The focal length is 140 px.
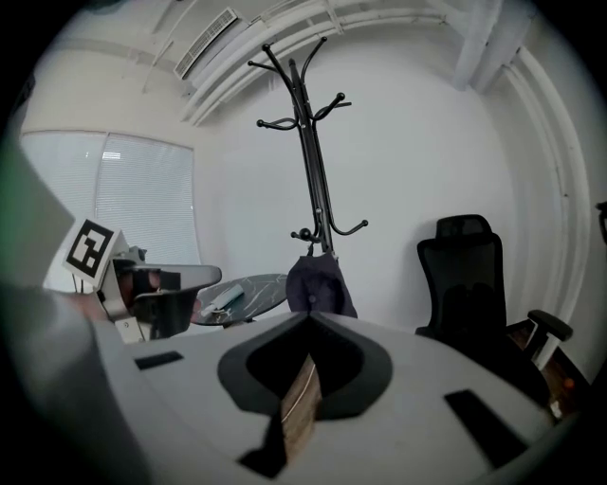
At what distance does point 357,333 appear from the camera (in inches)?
2.54

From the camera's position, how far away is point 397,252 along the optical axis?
2.712ft

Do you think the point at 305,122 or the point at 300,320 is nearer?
the point at 300,320

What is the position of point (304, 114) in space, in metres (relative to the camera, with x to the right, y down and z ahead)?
(-0.004, -0.356, 0.325)

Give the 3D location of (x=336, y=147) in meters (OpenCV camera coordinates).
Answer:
(0.214, -0.673, 0.914)

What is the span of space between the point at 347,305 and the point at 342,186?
85.1 cm

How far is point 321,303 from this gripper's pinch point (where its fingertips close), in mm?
197

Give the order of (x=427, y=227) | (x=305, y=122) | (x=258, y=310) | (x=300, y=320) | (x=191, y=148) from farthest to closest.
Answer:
(x=191, y=148), (x=427, y=227), (x=258, y=310), (x=305, y=122), (x=300, y=320)

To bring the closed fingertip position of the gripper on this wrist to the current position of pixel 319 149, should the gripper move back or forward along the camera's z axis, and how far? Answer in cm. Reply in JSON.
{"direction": "forward", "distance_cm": 25.4}

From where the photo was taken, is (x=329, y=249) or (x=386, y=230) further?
(x=386, y=230)

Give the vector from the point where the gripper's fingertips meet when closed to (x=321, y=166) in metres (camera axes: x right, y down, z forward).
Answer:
(0.046, -0.252, 0.250)

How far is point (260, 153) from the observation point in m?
1.229

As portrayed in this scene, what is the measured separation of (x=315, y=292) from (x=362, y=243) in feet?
2.406

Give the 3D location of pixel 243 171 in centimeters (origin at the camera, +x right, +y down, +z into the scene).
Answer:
(-66.0, -71.9, 134.3)

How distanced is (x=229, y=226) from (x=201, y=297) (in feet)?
2.769

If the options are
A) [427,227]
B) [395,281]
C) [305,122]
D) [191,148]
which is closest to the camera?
[305,122]

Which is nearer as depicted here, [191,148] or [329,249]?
[329,249]

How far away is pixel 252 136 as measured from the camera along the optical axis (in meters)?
1.261

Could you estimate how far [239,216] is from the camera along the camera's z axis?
55.22 inches

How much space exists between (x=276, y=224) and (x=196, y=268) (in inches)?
43.12

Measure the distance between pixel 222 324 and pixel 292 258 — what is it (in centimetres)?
72.7

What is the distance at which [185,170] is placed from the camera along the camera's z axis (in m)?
1.331

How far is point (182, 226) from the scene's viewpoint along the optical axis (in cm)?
131.5

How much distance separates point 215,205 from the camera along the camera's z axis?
157.4cm

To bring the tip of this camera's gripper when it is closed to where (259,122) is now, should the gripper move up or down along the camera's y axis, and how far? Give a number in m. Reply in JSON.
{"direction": "up", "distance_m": 0.372}

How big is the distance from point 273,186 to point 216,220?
36.59 inches

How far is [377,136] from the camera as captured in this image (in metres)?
0.781
